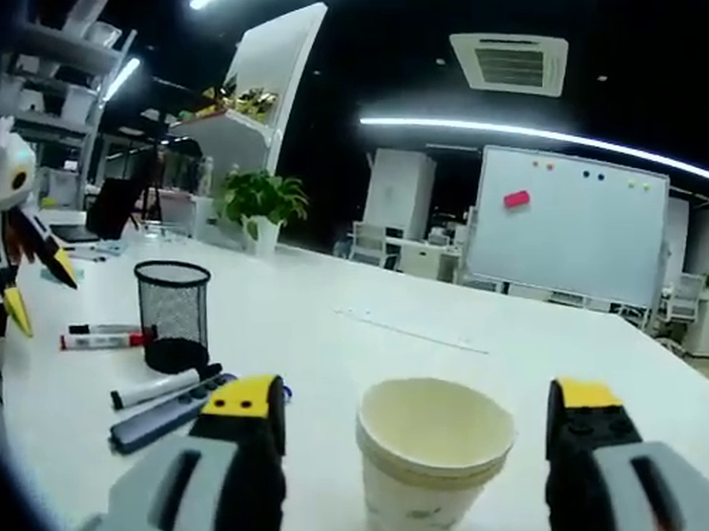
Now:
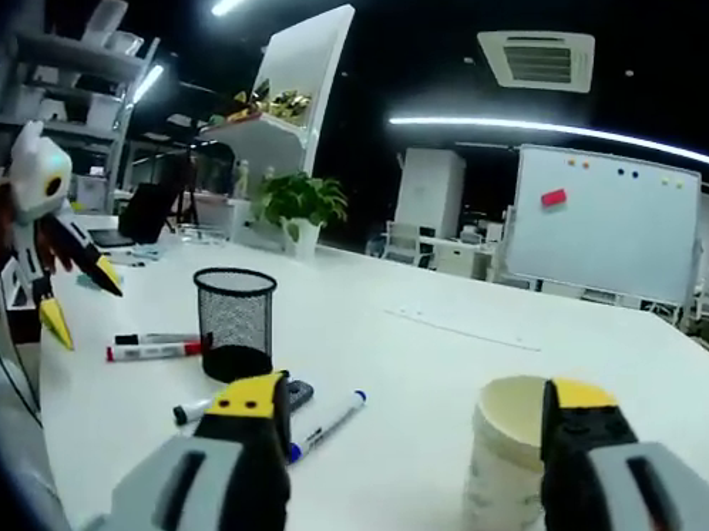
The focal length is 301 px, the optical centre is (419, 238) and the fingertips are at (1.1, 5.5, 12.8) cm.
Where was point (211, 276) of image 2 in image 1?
[151, 269]
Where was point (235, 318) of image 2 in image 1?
[173, 309]
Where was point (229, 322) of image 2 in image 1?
[168, 314]
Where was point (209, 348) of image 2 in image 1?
[153, 339]
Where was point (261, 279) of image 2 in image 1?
[196, 272]
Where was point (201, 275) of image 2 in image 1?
[142, 267]
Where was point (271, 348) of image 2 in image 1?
[206, 339]
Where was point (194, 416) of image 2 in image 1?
[132, 403]
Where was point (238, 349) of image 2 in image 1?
[177, 341]
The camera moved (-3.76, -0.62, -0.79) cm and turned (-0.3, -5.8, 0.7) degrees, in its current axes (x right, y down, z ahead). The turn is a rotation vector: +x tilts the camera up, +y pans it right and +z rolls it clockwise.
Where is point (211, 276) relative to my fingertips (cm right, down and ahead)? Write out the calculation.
Same point in image 1: (151, 269)
Lens distortion: too large to triangulate
Estimated depth: about 25.8 cm
Right of the camera: about -21.8 cm
Down from the camera: about 4.0 cm
Offset = (right, down, depth) - fingertips = (-21.8, 4.0, 25.8) - (1.1, 5.5, 12.8) = (-22.9, -1.5, 13.0) cm
Between the fingers? no
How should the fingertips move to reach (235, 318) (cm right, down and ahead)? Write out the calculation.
Same point in image 1: (173, 309)
Lens distortion: too large to triangulate
Estimated depth: about 22.2 cm
Right of the camera: about -16.2 cm
Down from the camera: about 7.0 cm
Offset = (right, down, depth) - fingertips = (-16.2, 7.0, 22.2) - (1.1, 5.5, 12.8) = (-17.3, 1.5, 9.4) cm
Between the fingers? no
